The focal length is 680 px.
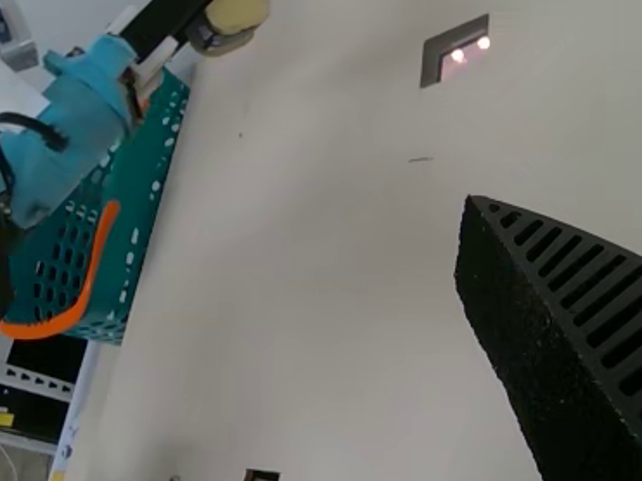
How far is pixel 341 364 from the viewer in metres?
0.513

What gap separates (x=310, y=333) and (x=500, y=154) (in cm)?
20.0

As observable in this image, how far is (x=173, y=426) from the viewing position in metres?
0.619

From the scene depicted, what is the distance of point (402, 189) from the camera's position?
0.541 meters

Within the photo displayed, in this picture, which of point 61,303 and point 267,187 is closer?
point 267,187

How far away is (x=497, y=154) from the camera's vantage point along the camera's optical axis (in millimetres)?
491

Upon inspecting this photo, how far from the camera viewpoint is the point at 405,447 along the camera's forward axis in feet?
1.475

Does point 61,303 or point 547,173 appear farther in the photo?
point 61,303

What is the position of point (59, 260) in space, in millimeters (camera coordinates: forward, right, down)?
(947, -373, 28)

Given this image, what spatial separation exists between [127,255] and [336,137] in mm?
290

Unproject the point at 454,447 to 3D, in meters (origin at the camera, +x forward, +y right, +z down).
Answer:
(0.426, 0.081, 0.127)

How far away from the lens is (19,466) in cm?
217.8

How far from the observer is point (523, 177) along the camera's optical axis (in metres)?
0.470

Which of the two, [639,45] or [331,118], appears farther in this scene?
[331,118]

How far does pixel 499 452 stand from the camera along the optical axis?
407 mm

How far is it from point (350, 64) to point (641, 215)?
330 mm

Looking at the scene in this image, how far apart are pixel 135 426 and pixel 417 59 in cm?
43.5

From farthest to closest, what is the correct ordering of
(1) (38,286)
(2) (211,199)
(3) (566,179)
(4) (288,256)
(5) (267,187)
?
(1) (38,286) → (2) (211,199) → (5) (267,187) → (4) (288,256) → (3) (566,179)

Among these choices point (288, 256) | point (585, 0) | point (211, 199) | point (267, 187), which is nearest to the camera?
point (585, 0)

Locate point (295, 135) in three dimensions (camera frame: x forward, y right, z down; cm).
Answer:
(66.5, -2.6, -10.3)

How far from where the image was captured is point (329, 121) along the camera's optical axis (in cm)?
63.7

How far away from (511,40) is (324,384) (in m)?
0.298

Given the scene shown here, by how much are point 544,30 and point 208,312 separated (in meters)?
0.380
